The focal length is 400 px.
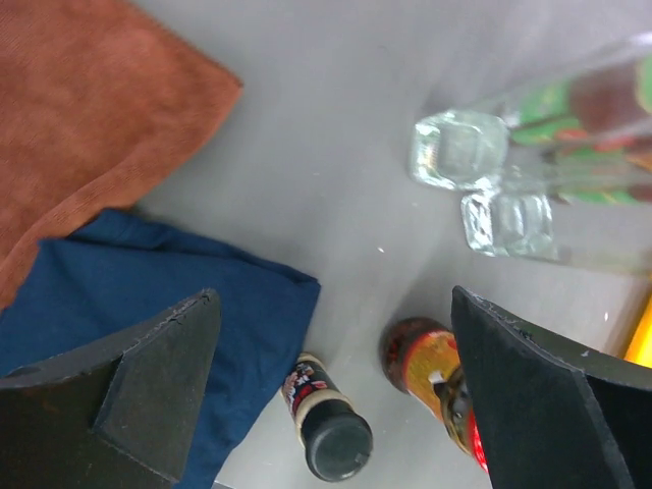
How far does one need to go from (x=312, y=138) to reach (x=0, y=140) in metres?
0.199

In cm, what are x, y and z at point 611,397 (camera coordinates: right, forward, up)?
(4.3, 6.1, -2.3)

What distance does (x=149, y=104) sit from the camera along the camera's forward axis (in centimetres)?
25.8

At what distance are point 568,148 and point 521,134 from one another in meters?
0.039

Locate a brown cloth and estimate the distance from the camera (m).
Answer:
(92,122), 0.251 m

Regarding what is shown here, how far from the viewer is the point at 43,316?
210 mm

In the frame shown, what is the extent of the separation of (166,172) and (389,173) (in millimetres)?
172

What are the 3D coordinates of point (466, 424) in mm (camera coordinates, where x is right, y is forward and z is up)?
(77, 224, -102)

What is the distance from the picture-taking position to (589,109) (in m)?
0.281

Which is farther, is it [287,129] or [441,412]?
[287,129]

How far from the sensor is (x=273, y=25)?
0.291 meters

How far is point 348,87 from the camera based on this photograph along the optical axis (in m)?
0.313

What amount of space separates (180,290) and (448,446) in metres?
0.290

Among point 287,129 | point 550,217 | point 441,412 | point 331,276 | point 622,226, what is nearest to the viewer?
point 441,412

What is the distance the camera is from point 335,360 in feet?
1.085

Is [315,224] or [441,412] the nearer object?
[441,412]

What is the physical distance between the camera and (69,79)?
244mm

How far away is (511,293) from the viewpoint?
0.381 m
